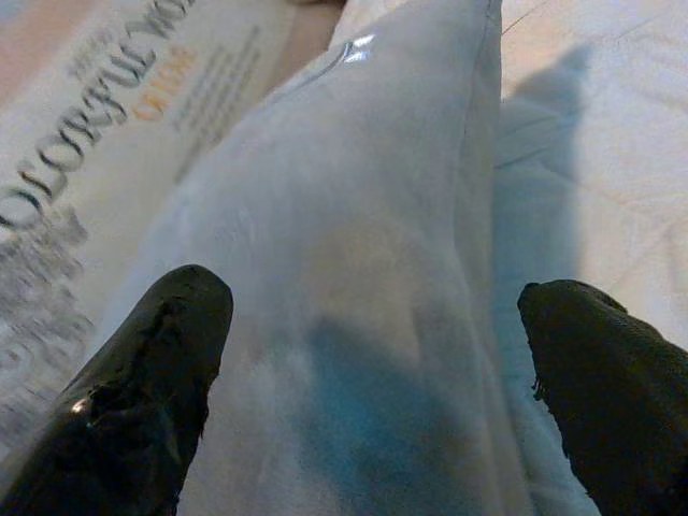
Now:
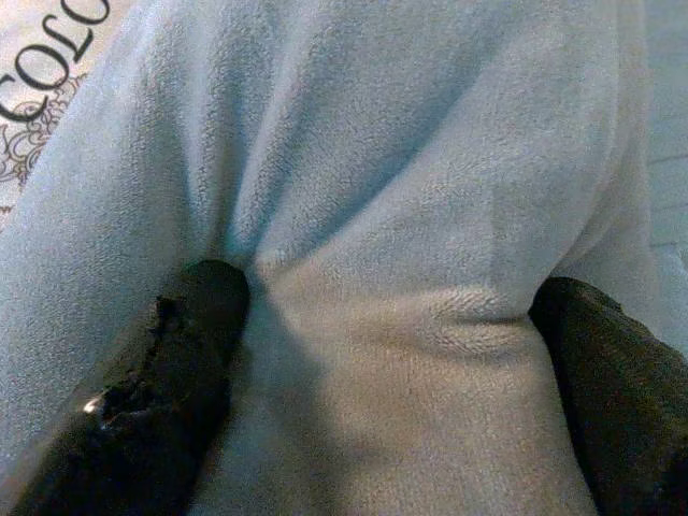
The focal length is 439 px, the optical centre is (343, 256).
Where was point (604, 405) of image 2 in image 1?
on the gripper
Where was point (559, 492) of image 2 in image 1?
out of view
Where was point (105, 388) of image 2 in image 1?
on the gripper
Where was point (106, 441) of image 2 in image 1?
on the gripper
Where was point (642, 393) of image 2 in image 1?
on the gripper
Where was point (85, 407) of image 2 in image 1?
on the gripper
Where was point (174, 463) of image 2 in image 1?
on the gripper
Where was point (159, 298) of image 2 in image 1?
on the gripper
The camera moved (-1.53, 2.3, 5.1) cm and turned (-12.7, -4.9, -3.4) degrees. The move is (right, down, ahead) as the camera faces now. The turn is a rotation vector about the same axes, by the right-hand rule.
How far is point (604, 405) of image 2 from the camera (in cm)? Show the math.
Match in image 1: it moves with the camera, so can't triangulate
Depth by eye ~ 7.1 cm
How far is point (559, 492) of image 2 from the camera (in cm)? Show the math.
Match in image 1: out of view, so can't triangulate
Depth by eye ~ 6.9 cm
